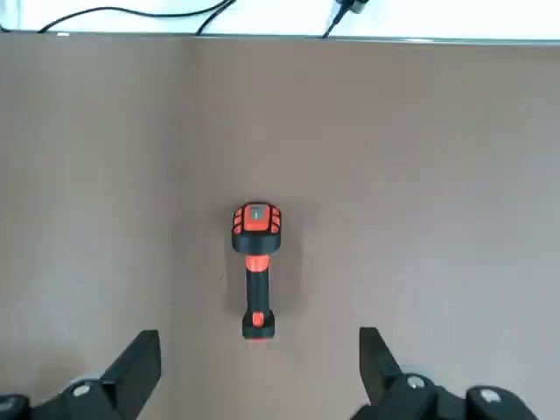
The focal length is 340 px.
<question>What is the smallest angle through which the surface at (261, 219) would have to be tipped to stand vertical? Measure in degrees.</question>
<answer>31</answer>
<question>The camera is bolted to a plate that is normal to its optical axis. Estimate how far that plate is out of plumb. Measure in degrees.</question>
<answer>87</answer>
